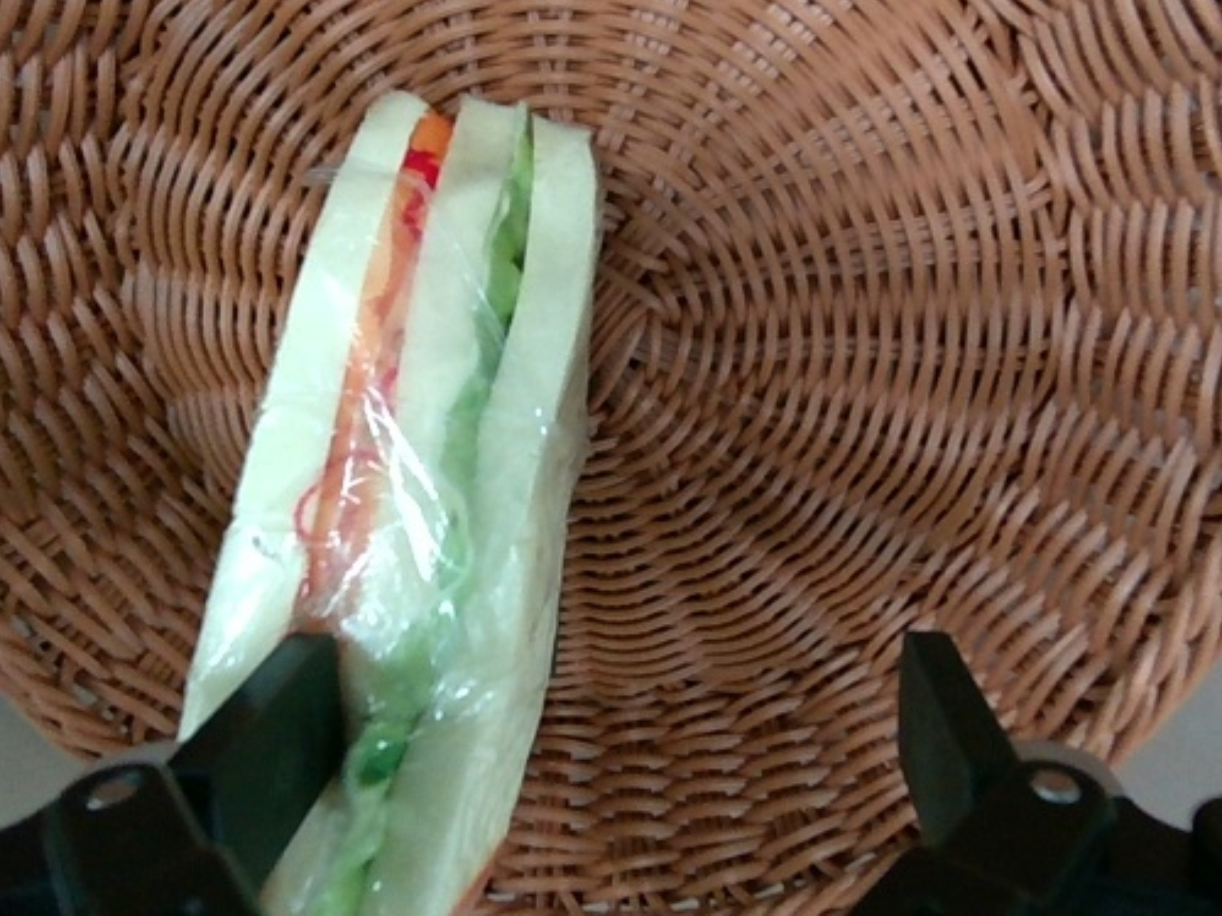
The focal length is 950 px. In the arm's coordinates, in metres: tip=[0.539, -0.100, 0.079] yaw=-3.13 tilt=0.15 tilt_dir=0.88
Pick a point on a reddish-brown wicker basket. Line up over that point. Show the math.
Reddish-brown wicker basket: pixel (939, 229)
Going straight down, the gripper lands at: (675, 478)
Offset right in the picture ≈ 0.059 m
Offset up in the picture ≈ 0.061 m
Picture right, in the arm's axes = (cos(yaw), sin(yaw)) = (cos(-3.13), sin(-3.13)) = (-1.000, -0.012)
Picture up, in the arm's axes = (-sin(yaw), cos(yaw)) = (0.012, -1.000)
Move = offset right × picture right + offset up × picture up = 0.059 × (-1.000, -0.012) + 0.061 × (0.012, -1.000) = (-0.058, -0.062) m
Goal = tip + move = (0.539, -0.100) + (-0.058, -0.062) = (0.481, -0.162) m
Distance to move = √((-0.058)² + (-0.062)²) = 0.085 m
Lined up already (within 0.02 m)? 0.085 ≥ 0.02, so no
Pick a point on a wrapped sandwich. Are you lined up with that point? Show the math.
Wrapped sandwich: pixel (437, 478)
Going straight down, the gripper lands at: (675, 478)
Offset right in the picture ≈ -0.026 m
Offset up in the picture ≈ 0.037 m
Picture right, in the arm's axes = (cos(yaw), sin(yaw)) = (cos(-3.13), sin(-3.13)) = (-1.000, -0.012)
Picture up, in the arm's axes = (-sin(yaw), cos(yaw)) = (0.012, -1.000)
Move = offset right × picture right + offset up × picture up = -0.026 × (-1.000, -0.012) + 0.037 × (0.012, -1.000) = (0.026, -0.037) m
Goal = tip + move = (0.539, -0.100) + (0.026, -0.037) = (0.565, -0.137) m
Distance to move = √(0.026² + (-0.037)²) = 0.045 m
Lined up (within 0.02 m)? 0.045 ≥ 0.02, so no
